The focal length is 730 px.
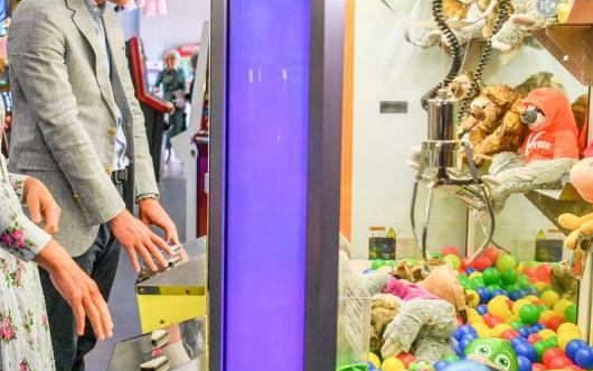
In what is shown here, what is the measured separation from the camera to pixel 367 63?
10.4 feet

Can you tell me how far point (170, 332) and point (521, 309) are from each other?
1.70 m

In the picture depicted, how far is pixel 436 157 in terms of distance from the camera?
1.63m

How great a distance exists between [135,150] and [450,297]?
4.00 ft

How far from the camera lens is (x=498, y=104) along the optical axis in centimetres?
305

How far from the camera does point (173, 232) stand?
176 cm

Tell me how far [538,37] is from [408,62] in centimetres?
85

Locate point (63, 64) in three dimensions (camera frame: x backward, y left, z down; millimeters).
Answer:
(-1832, 600, -310)

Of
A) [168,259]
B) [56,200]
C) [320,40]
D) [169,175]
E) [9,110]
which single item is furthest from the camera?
[169,175]

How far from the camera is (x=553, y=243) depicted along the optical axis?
10.9 feet

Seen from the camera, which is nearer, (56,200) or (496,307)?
(56,200)

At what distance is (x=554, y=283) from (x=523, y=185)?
727 mm

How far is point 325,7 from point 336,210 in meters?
0.30

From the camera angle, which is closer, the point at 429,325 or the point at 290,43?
the point at 290,43

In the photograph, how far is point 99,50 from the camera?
1951mm

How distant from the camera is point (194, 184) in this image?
4.44m

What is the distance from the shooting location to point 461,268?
3.10 metres

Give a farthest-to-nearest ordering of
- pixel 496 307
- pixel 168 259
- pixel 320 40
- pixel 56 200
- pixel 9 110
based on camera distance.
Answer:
pixel 9 110 → pixel 496 307 → pixel 168 259 → pixel 56 200 → pixel 320 40

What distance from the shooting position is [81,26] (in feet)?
6.23

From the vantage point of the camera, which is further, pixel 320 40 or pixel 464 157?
pixel 464 157

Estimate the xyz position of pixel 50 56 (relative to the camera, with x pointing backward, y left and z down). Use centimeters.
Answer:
(-180, 62, -33)

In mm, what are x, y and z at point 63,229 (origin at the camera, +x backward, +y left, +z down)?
(-1895, 614, 115)

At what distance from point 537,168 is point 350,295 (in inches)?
39.0
